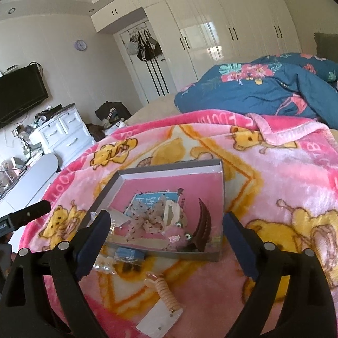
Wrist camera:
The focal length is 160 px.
depth order the surface at <155, 271> vs the surface at <237, 121> - farther: the surface at <237, 121>
the surface at <98, 48> ↔ the surface at <83, 64> distance: 63.2 cm
Euclidean the surface at <155, 271>–the surface at <258, 182>: 27.3 cm
camera range to the surface at <98, 48>: 208.4 cm
